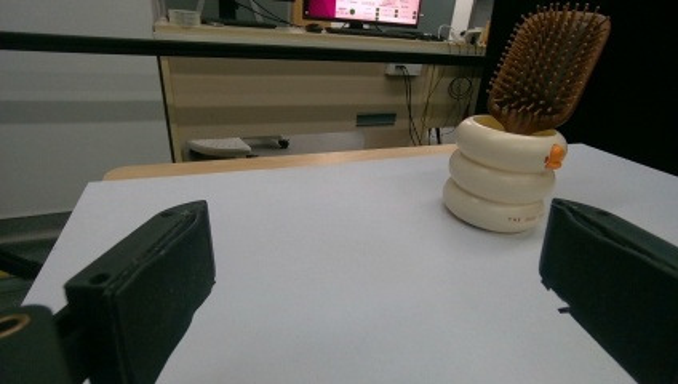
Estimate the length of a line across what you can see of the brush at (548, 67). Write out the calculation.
Actual size: about 8.0 cm
Edges: (506, 48), (585, 84)
Apparent size = sqrt((585 - 506)^2 + (84 - 48)^2) = 87 px
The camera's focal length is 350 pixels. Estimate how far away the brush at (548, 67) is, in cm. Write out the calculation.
Depth = focal length * actual size / apparent size = 350 * 8.0 / 87 = 32.2 cm
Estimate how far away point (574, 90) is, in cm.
31.9
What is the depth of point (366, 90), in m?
1.585
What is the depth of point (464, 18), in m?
2.575
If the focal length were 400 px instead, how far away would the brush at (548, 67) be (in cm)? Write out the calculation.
Depth = focal length * actual size / apparent size = 400 * 8.0 / 87 = 36.8 cm
